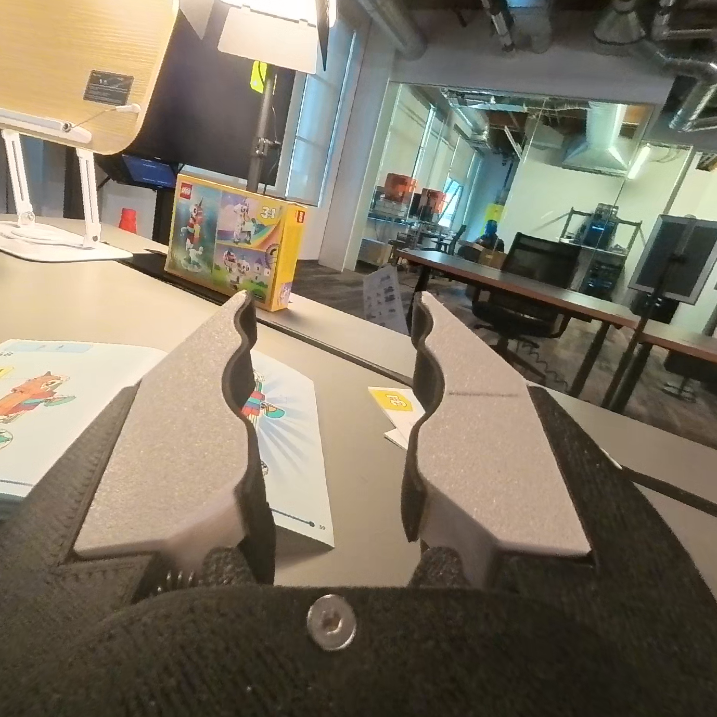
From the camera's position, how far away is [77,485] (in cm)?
7.0

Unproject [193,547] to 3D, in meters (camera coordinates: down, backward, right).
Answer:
(0.029, -0.066, -0.026)

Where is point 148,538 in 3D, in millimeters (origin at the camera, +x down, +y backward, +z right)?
(27, -63, -32)

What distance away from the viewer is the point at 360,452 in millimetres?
295

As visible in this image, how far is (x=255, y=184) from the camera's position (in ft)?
2.61

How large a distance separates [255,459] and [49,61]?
720mm

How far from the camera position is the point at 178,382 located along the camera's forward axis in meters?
0.09

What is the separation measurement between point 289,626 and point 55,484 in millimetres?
48

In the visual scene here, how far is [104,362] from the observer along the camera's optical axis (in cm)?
29.2

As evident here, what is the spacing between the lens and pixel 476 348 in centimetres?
10.6

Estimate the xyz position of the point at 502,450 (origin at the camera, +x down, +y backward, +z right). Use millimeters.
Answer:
(16, -80, 26)

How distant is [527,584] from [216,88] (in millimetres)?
2260

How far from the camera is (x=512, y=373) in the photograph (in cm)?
9.8

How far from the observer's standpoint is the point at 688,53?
3.58 metres

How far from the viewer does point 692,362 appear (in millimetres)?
1996

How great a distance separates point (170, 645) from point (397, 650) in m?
0.03
